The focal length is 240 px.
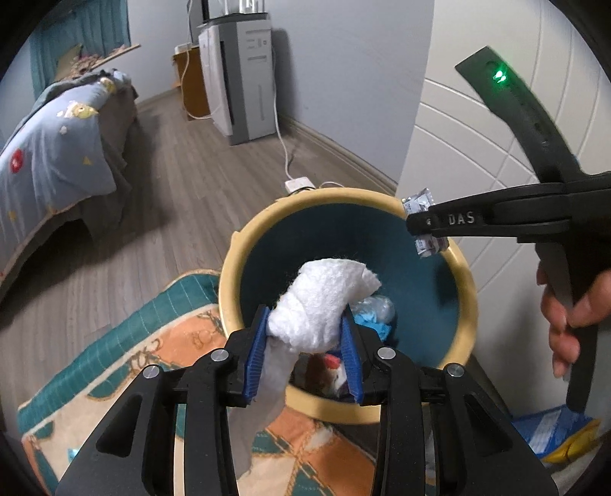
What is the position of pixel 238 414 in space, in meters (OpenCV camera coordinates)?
(-0.031, 0.074, 0.085)

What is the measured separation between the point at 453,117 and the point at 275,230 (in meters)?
0.305

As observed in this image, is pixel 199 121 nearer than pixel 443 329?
No

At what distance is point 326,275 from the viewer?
112 millimetres

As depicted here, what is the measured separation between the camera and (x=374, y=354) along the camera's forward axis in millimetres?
75

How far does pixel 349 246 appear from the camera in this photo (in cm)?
33.7

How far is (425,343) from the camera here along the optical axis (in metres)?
0.246

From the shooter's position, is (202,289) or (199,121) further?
(199,121)

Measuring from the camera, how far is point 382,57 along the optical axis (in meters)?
0.415

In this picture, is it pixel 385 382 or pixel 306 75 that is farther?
pixel 306 75

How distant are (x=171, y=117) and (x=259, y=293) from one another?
5.991 feet

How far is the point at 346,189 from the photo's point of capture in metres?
0.286

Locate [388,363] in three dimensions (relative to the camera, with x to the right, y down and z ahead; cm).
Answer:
(2.8, 3.7, 6.9)

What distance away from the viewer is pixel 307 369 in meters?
0.306

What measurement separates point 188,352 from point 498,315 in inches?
18.14

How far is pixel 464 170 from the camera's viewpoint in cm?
28.1

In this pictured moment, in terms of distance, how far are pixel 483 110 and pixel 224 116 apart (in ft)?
3.079

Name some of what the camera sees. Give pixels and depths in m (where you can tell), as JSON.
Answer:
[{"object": "bed", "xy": [57, 144]}, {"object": "crumpled white tissue", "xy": [324, 293], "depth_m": 0.108}, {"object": "blue-and-yellow packet", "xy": [553, 431]}, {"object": "patterned teal-and-orange rug", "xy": [153, 343], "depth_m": 0.177}]
